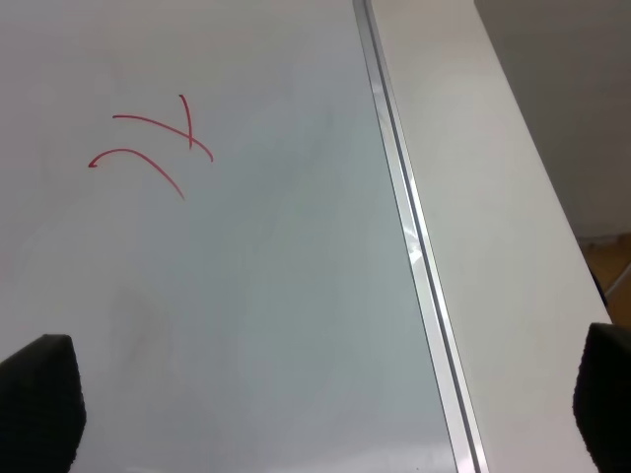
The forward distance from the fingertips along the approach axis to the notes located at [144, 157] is 0.395 metres.
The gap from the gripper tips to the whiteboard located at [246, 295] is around 0.305 metres.
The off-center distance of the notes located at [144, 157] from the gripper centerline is 0.135 metres to the left.
